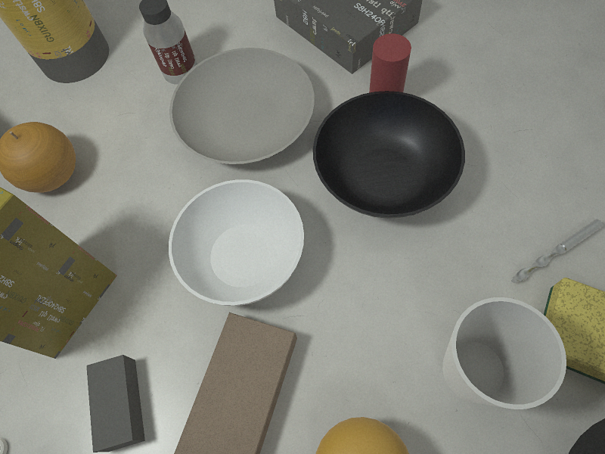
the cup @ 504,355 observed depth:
400 mm.
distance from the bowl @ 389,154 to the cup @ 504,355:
228 mm.
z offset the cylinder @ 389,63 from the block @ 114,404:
72 mm.
